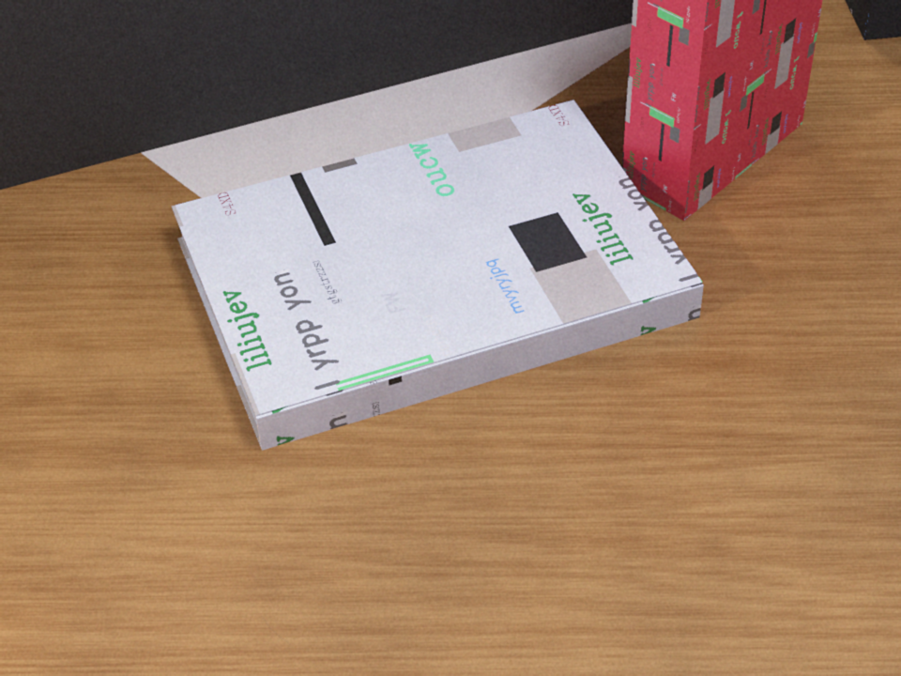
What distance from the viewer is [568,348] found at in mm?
678

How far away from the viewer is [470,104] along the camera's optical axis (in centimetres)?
79.8

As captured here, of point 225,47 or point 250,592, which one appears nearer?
point 250,592

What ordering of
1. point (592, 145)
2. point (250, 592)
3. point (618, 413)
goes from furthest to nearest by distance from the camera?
point (592, 145)
point (618, 413)
point (250, 592)

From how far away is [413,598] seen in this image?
601mm

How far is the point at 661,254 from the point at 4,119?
0.297 meters

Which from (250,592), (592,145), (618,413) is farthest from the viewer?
(592,145)

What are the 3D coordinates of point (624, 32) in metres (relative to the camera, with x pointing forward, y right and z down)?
(0.835, 0.088, -0.154)

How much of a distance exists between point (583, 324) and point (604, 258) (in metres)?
0.037

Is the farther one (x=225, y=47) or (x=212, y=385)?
(x=225, y=47)

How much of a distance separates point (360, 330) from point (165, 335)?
88mm

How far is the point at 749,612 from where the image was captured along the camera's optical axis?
59.3 cm

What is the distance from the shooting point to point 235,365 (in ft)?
2.221

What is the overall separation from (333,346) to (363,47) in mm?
189

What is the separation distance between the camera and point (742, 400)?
26.11 inches

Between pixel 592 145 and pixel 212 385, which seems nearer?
pixel 212 385

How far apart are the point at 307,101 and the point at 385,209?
0.105m

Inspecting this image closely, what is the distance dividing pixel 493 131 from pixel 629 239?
9.2 centimetres

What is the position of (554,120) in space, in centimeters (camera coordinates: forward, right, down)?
(75.7, 4.7, -9.9)

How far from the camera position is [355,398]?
65.1 cm

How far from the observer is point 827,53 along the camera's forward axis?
0.819 m

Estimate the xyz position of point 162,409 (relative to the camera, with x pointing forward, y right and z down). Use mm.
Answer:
(667, -116, 29)

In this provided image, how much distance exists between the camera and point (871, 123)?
78.1 centimetres
